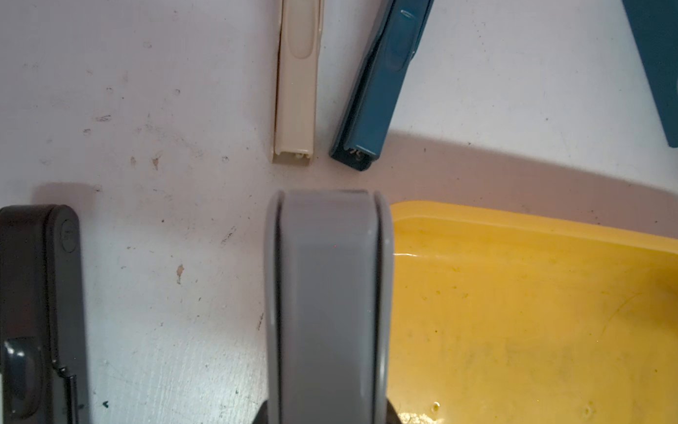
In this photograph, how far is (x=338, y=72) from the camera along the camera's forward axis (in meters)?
0.220

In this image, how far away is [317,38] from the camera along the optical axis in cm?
18.6

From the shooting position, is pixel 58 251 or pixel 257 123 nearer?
pixel 58 251

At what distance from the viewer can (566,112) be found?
0.877 feet

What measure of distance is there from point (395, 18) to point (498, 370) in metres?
0.234

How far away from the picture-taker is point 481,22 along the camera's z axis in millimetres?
250

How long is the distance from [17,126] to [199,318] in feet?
0.457

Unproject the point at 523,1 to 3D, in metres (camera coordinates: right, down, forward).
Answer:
(0.136, -0.144, 0.261)

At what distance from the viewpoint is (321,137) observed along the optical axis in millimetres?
216

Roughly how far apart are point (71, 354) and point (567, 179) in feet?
1.125

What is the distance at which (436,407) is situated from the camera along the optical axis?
0.750 feet

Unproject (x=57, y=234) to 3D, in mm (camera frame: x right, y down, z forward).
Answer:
(-139, 11, 153)

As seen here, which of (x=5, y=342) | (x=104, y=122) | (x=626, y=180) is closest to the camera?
(x=5, y=342)

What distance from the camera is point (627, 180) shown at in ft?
0.921

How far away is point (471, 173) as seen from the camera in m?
0.243

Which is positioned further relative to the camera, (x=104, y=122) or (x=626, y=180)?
(x=626, y=180)

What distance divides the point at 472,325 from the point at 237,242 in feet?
0.569

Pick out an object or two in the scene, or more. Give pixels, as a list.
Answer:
- slim grey plastic bar (328,325)
